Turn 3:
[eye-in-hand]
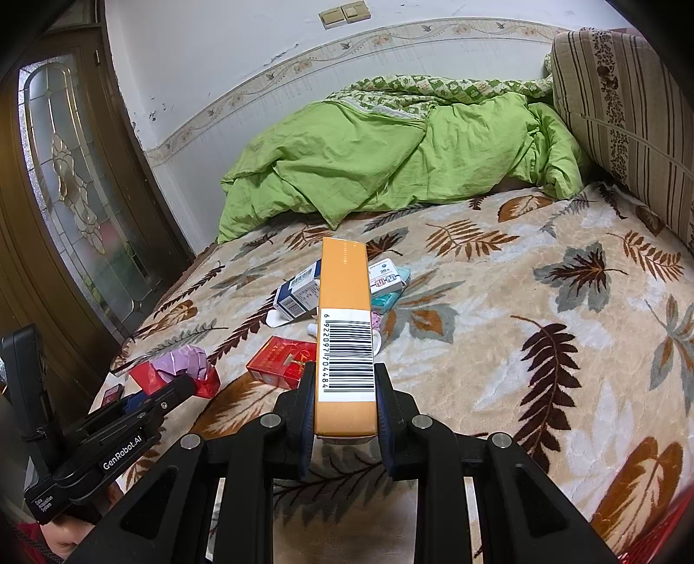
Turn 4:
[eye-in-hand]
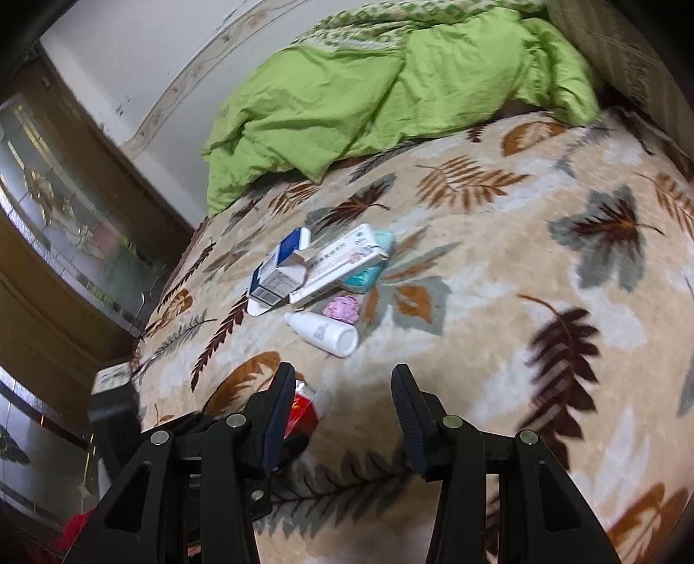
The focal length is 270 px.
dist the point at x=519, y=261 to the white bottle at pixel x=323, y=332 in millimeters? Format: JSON {"estimate_mm": 187}
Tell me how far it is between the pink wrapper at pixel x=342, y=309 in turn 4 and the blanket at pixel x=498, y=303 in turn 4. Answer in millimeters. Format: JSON {"estimate_mm": 138}
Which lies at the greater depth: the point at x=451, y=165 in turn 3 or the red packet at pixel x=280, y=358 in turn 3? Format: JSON {"estimate": "point at x=451, y=165 in turn 3"}
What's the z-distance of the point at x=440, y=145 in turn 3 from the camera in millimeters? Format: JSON {"estimate_mm": 525}
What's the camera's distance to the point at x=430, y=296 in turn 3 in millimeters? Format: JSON {"estimate_mm": 315}
